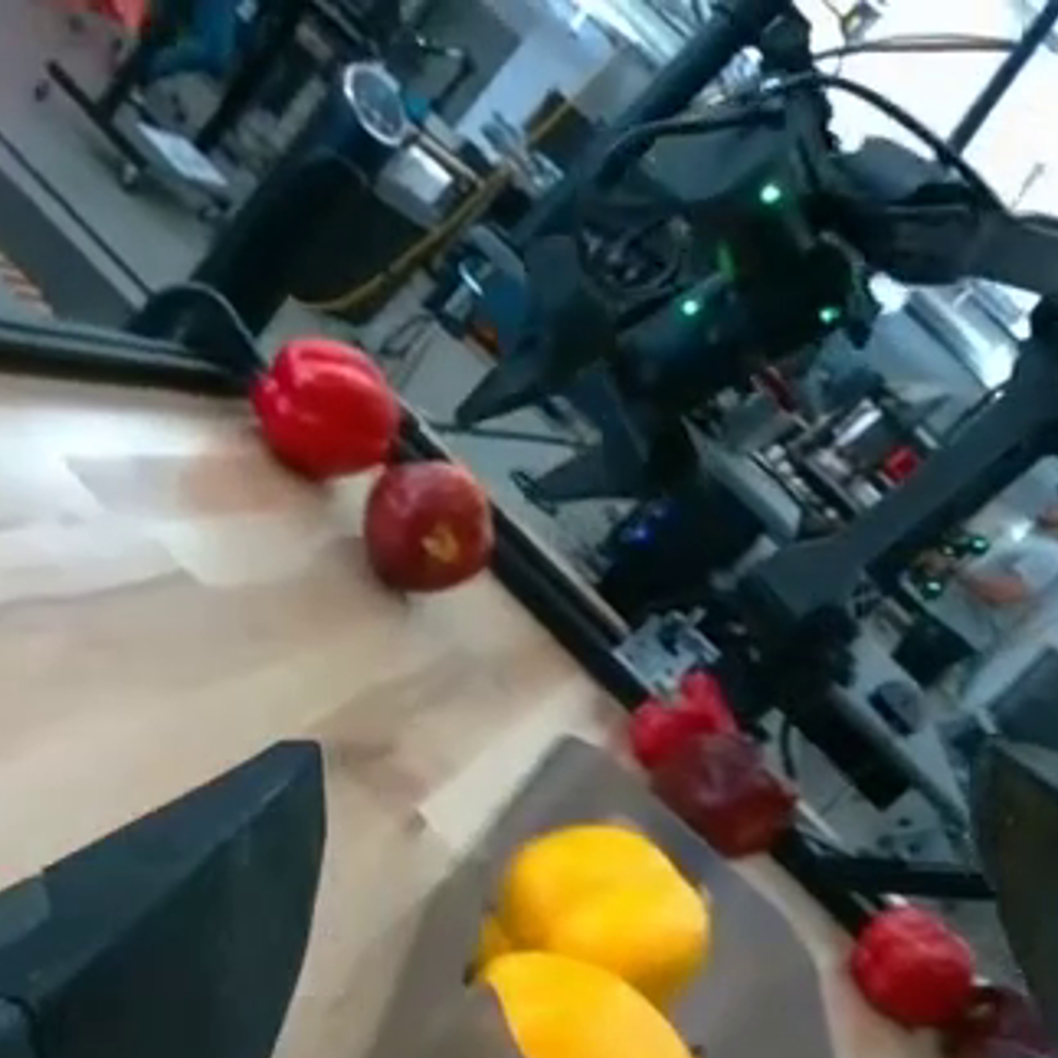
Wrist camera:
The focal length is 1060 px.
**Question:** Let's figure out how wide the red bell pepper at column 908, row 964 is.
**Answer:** I'd put it at 7.9 cm.

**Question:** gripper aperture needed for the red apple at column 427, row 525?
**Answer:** I'd put it at 7.4 cm.

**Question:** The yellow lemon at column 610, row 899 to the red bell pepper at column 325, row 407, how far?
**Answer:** roughly 37.9 cm

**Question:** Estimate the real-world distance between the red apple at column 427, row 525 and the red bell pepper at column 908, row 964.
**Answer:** Roughly 40.9 cm.

